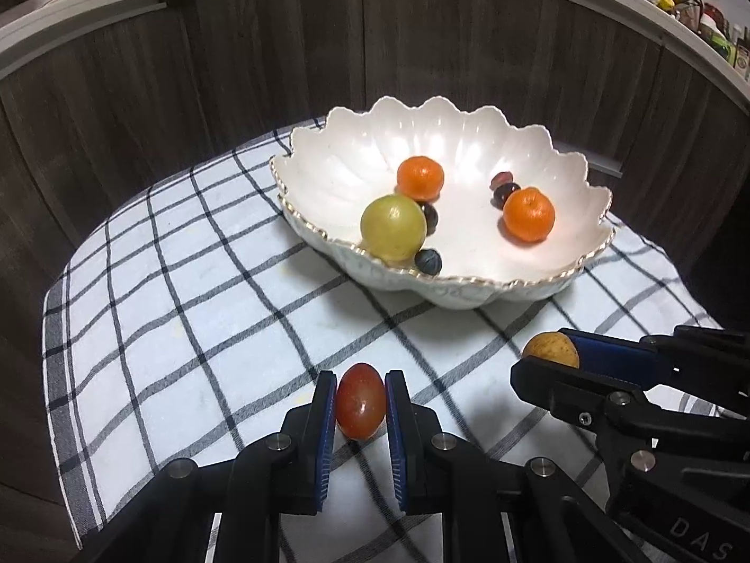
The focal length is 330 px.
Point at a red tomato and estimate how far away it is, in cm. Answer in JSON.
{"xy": [360, 401], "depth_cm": 10.9}
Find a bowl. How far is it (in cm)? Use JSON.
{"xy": [311, 160], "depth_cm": 27.9}
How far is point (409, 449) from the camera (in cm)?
7.8
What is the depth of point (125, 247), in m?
0.274
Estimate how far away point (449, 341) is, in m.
0.208
